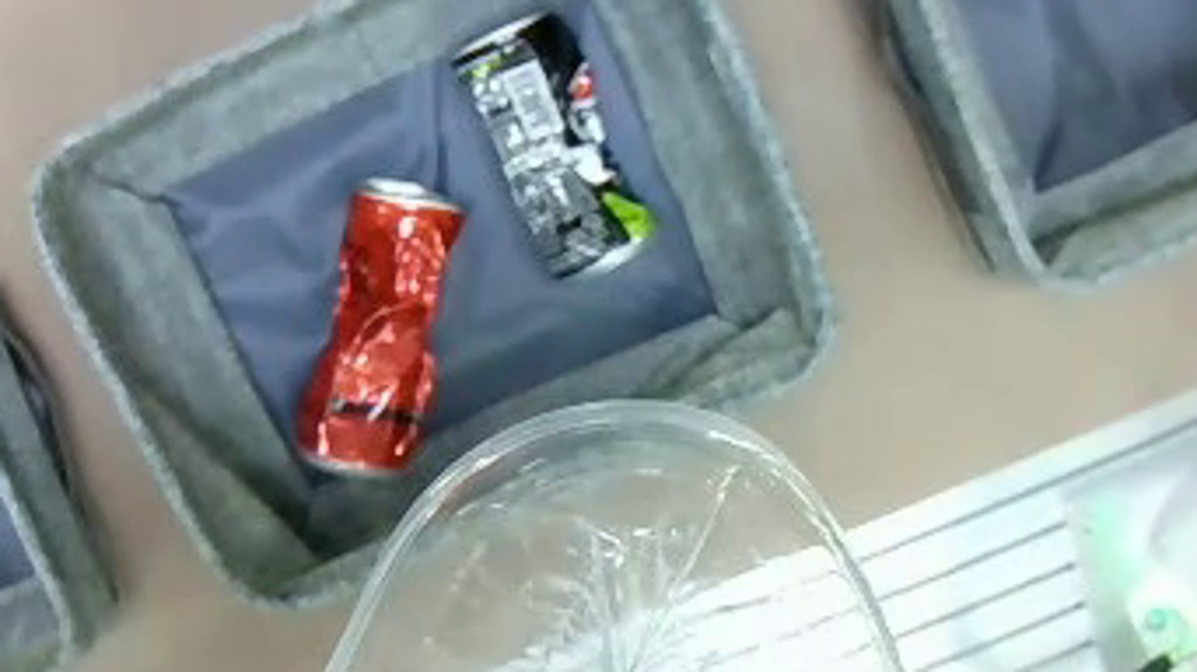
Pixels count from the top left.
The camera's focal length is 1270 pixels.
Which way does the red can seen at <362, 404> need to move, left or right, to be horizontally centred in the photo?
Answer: Right.
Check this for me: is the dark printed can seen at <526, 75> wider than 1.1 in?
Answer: Yes.
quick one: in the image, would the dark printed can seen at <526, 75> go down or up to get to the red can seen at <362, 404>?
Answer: Down.
